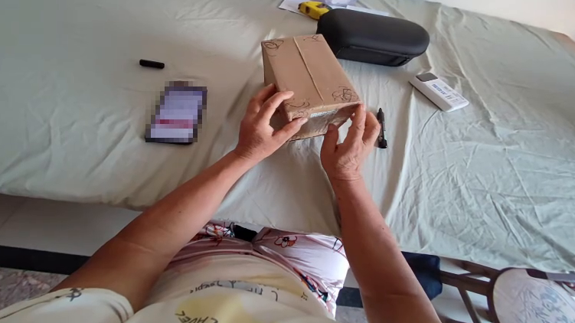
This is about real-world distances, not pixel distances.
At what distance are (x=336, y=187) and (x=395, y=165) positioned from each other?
0.552ft

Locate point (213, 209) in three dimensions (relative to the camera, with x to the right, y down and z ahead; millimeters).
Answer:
(-106, 88, 363)

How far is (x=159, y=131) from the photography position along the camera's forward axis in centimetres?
40.9

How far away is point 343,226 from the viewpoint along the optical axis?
396 mm

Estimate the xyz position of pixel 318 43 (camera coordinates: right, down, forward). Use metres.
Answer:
(0.055, -0.268, 0.378)

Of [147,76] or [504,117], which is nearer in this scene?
[147,76]

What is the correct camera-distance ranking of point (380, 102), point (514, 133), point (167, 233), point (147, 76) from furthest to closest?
point (514, 133) > point (380, 102) > point (147, 76) > point (167, 233)

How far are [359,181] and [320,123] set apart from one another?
0.488 ft

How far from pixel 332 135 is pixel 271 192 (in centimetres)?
15.9

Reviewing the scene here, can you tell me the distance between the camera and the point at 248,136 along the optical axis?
0.347 meters

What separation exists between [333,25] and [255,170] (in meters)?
0.491

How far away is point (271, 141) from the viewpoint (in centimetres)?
35.4

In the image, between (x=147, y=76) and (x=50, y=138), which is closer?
(x=50, y=138)

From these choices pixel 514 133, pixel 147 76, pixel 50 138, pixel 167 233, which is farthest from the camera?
pixel 514 133

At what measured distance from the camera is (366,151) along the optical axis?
1.208ft

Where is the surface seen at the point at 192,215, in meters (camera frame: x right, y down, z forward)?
(-0.126, 0.093, 0.337)

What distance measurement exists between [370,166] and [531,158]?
41.5cm

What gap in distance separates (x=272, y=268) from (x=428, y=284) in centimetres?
69.6

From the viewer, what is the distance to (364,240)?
1.223 feet

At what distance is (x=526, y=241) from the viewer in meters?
0.492

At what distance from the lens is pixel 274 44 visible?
374mm

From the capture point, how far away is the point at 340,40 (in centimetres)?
52.7

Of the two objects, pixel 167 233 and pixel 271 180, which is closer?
pixel 167 233
